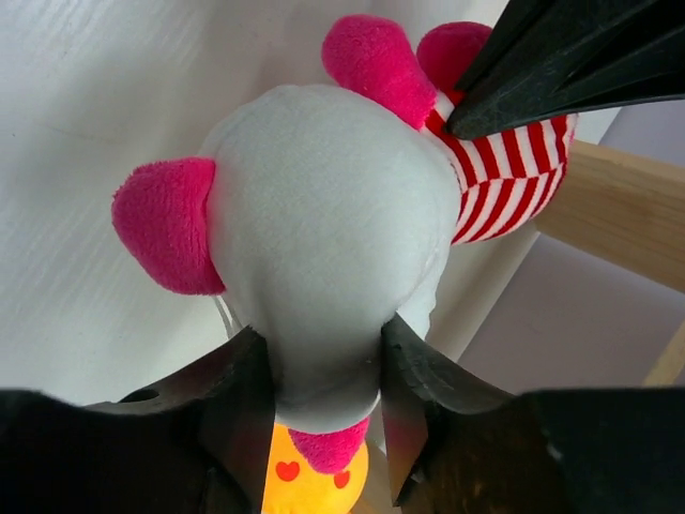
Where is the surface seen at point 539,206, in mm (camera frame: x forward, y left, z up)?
(183, -85, 23)

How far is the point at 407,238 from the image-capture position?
12.0cm

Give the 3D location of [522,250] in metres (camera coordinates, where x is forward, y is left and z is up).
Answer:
(0.590, -0.249, 0.014)

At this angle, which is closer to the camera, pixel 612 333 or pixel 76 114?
pixel 76 114

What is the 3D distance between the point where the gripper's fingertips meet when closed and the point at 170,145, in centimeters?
12.3

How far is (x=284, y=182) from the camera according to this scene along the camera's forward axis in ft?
0.377

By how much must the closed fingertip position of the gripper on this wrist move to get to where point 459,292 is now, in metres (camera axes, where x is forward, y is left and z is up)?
(0.360, -0.144, -0.020)

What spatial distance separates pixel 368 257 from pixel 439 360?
35mm

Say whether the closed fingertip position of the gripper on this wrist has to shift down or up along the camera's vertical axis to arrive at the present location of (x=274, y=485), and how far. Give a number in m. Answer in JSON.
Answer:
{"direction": "down", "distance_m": 0.132}

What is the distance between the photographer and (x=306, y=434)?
0.152 metres

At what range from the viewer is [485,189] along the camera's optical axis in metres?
0.166

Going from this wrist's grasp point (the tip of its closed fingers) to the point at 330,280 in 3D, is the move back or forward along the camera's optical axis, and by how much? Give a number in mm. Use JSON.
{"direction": "back", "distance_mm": 35}

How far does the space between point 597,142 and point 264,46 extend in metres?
0.568

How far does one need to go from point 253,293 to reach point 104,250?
12.8cm

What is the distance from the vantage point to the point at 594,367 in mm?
536

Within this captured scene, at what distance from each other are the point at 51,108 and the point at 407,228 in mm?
152

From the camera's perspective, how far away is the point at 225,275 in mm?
121

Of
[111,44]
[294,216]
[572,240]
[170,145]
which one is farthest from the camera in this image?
[572,240]

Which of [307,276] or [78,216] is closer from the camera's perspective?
[307,276]

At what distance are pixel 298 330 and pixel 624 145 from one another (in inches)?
25.99

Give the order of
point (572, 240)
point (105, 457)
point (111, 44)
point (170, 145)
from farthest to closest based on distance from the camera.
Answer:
point (572, 240) → point (170, 145) → point (111, 44) → point (105, 457)

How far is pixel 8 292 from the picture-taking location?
18.5 cm

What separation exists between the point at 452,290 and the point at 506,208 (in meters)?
0.328

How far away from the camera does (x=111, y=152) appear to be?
7.43 inches

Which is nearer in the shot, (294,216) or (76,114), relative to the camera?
(294,216)

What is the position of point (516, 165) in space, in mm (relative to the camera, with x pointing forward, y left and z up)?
(166, -68, 37)

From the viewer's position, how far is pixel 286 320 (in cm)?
11.7
